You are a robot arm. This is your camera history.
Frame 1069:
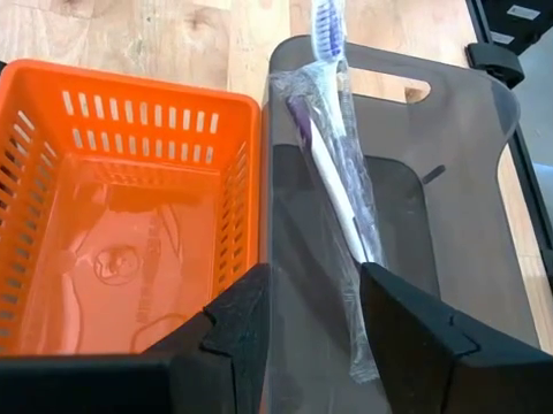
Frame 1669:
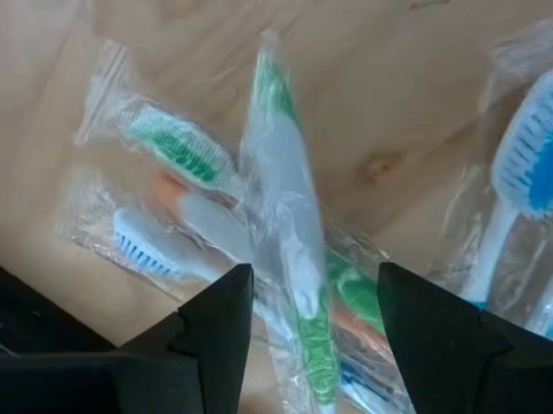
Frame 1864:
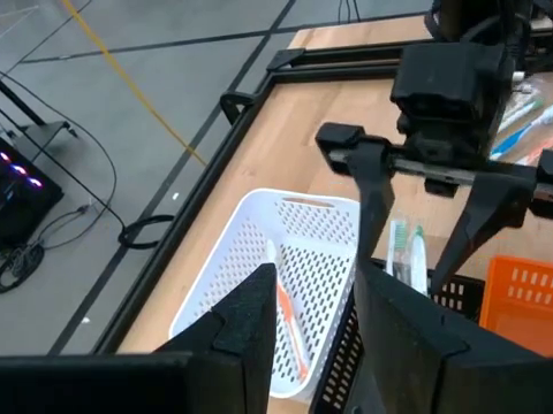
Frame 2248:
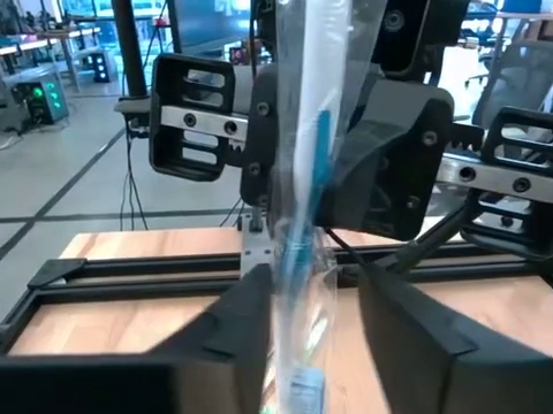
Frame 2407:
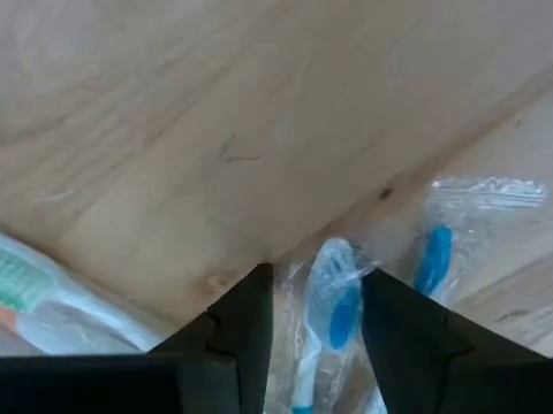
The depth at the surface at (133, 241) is 110mm.
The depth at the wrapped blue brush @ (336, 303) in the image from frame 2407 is 107mm.
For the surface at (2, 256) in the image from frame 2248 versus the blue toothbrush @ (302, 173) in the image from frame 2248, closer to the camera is the blue toothbrush @ (302, 173) in the image from frame 2248.
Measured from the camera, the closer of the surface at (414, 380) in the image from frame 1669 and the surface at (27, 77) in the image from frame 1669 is the surface at (414, 380) in the image from frame 1669.
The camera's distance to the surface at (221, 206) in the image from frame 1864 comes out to 557mm.
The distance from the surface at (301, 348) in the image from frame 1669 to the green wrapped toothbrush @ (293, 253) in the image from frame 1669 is 42mm.
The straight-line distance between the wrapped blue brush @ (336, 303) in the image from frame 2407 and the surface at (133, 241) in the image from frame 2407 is 62mm.
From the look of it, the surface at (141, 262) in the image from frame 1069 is 198mm from the camera.
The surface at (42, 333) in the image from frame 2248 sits 467mm from the camera.
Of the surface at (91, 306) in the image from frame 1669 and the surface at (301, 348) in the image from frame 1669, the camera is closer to the surface at (301, 348) in the image from frame 1669.
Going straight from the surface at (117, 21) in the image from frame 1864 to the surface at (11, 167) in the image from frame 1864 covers 2748mm.
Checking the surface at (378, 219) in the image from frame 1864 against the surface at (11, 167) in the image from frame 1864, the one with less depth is the surface at (378, 219) in the image from frame 1864.
